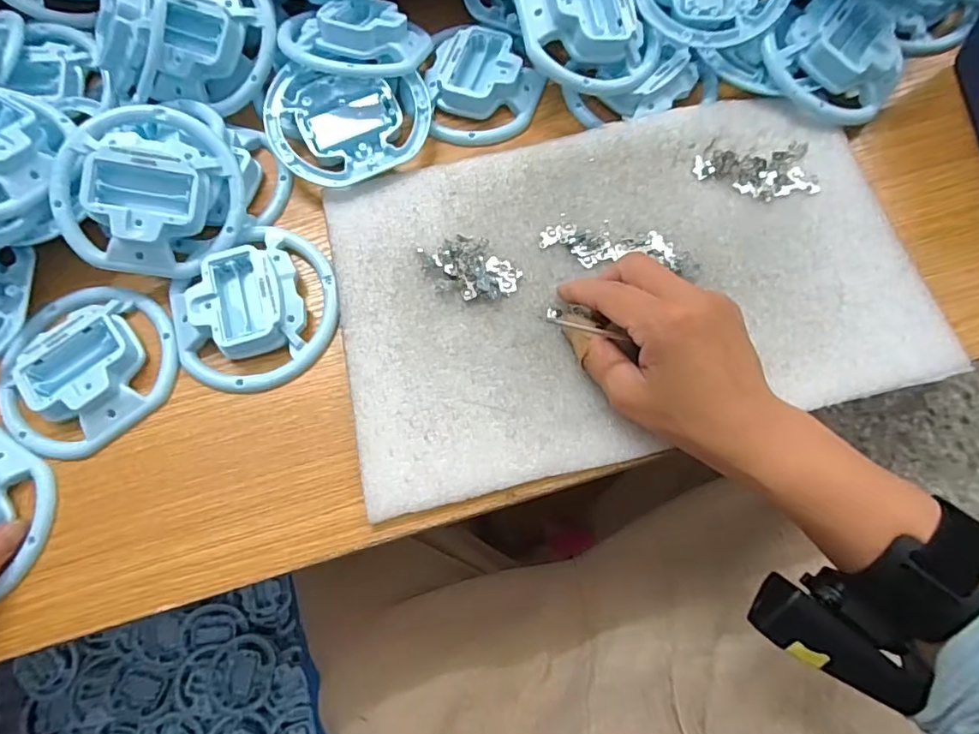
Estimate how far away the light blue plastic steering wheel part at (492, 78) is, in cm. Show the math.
Edge pixels: (425, 81), (546, 81)
Actual span ≈ 8.3 cm
Span in the image = 546 − 425 = 121 px
Focal length ≈ 560 px
Distance from the camera = focal length × actual span ÷ span in the image = 560 × 8.3 ÷ 121 = 38.4 cm
